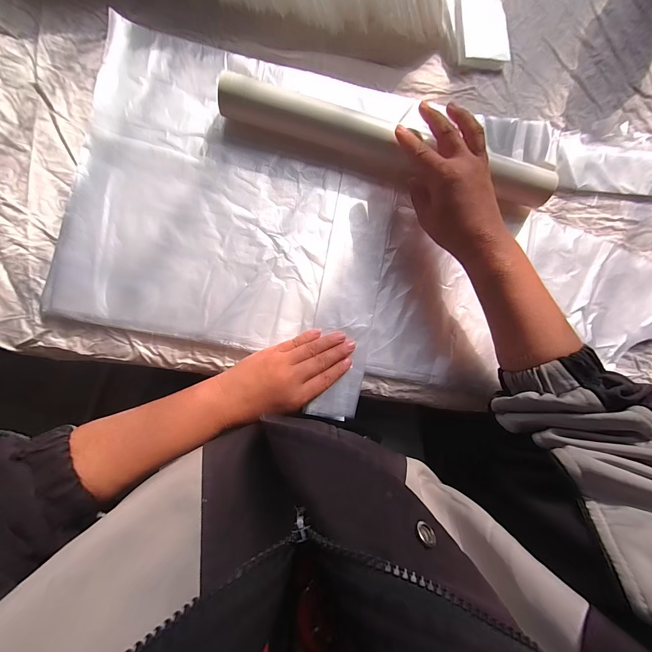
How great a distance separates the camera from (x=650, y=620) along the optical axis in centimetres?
14.8

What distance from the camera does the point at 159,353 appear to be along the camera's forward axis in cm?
31.5

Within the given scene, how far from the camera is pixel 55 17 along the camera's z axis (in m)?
0.31

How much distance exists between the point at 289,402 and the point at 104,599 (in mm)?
165

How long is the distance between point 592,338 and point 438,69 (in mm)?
368

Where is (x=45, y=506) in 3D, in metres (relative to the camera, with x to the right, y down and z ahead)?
(-0.190, 0.123, 0.205)

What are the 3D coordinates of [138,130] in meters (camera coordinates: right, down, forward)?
(-0.194, -0.202, 0.312)

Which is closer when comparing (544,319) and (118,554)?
(118,554)

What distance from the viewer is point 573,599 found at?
0.15m

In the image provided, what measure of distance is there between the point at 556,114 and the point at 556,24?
0.12m

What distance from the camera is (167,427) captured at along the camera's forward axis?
10.05 inches

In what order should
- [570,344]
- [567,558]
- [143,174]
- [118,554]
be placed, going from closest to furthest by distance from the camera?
1. [118,554]
2. [567,558]
3. [570,344]
4. [143,174]

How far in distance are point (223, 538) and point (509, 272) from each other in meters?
0.29

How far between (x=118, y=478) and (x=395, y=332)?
0.924 ft

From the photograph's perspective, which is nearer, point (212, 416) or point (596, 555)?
point (596, 555)

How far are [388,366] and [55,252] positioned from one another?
1.181 ft

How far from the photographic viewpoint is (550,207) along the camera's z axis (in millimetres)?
369

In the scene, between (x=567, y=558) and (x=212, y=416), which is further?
(x=212, y=416)

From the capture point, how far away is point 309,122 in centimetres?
31.8

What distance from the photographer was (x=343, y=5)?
338 mm

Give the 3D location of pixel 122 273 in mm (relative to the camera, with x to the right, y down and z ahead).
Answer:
(-205, -53, 305)

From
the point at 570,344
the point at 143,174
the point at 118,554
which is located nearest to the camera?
the point at 118,554

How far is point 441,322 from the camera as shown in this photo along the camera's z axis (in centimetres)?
34.4
